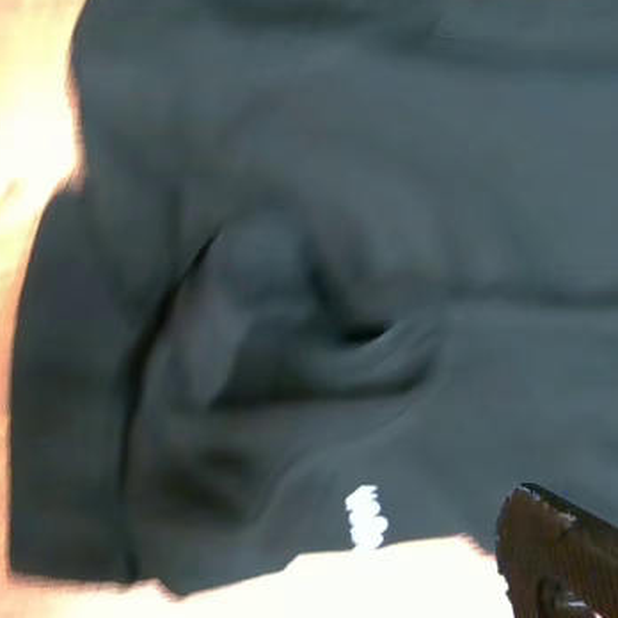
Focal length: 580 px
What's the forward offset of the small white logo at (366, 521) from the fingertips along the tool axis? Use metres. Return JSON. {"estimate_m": 0.150}
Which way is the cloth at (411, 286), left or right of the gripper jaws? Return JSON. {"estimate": "right"}
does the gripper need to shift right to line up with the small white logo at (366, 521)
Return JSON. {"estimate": true}
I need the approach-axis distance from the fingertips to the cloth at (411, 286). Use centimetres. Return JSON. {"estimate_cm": 19.5}
